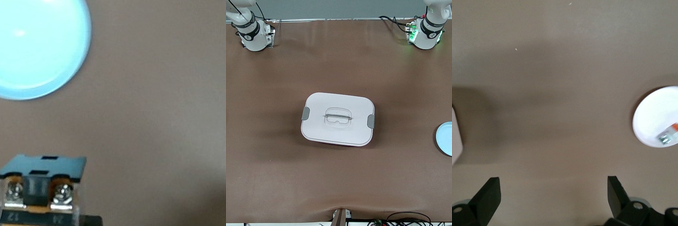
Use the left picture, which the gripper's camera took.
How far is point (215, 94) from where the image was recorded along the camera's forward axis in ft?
1.86

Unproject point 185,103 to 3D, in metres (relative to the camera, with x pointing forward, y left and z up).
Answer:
(0.563, -0.103, 0.014)

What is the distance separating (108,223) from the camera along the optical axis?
23.12 inches

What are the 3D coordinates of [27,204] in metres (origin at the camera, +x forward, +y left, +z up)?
(0.130, 0.030, -0.032)

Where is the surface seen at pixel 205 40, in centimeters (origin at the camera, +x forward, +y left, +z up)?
(54.8, -12.9, 10.2)

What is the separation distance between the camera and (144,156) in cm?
57.2

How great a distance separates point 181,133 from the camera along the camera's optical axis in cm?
57.2

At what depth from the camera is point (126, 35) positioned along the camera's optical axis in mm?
532

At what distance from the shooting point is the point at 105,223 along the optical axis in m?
0.59

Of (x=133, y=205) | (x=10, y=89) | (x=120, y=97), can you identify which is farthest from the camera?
(x=133, y=205)

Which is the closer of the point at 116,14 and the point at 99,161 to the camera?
the point at 116,14

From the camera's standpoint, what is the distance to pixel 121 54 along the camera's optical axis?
1.760ft

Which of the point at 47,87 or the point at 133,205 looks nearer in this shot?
the point at 47,87

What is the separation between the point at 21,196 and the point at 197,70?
459 mm

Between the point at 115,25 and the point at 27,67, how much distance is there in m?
0.14

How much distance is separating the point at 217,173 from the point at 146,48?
220 mm

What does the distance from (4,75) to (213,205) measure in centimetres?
37.2

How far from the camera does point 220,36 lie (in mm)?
550

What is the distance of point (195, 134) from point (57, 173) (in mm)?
461

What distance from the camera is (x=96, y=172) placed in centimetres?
56.8

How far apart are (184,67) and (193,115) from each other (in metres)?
0.07

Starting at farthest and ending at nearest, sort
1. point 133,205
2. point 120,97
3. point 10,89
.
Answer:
point 133,205, point 120,97, point 10,89
